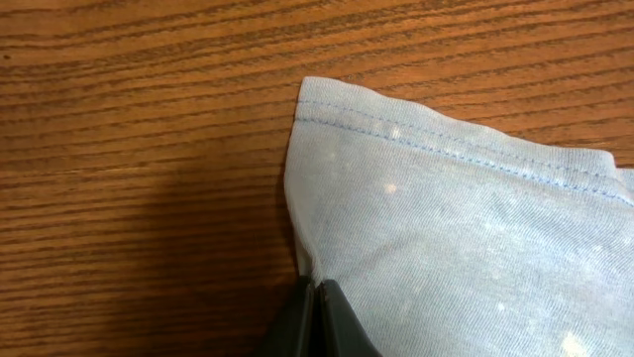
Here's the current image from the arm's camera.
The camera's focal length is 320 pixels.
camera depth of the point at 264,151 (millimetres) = 110
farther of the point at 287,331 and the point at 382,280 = point at 382,280
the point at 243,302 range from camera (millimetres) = 101
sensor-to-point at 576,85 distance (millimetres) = 120
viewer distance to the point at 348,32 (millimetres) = 119
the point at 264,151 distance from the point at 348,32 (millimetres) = 54
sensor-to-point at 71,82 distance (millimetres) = 110
